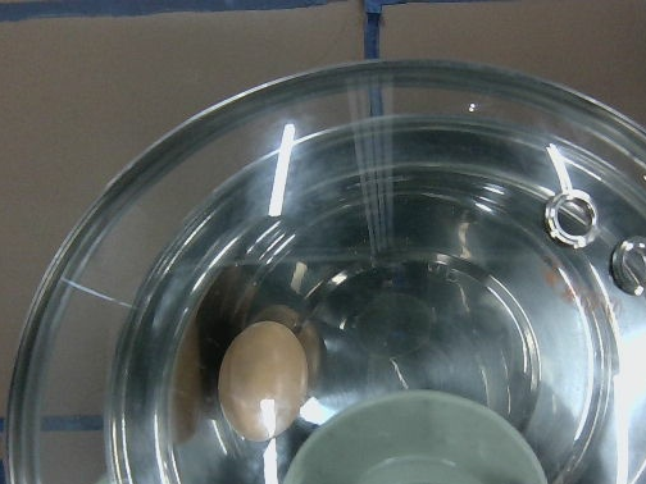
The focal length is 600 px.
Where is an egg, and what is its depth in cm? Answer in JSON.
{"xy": [263, 370], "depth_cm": 25.8}
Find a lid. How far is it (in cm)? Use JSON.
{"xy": [458, 229], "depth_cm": 25.5}
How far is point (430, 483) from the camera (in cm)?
14.8
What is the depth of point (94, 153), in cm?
33.6
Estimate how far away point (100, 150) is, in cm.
33.5
